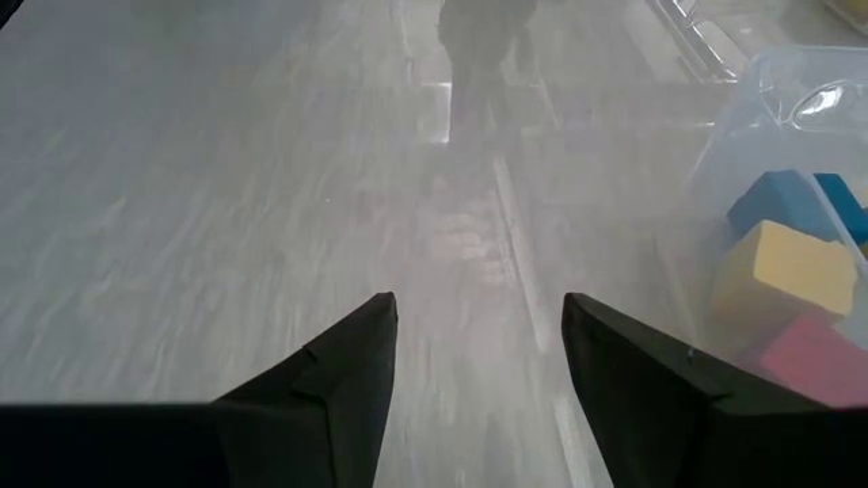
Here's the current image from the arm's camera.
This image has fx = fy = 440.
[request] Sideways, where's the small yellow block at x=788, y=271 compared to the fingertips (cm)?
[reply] 11.2 right
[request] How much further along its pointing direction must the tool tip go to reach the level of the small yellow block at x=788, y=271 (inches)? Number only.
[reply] 1.7
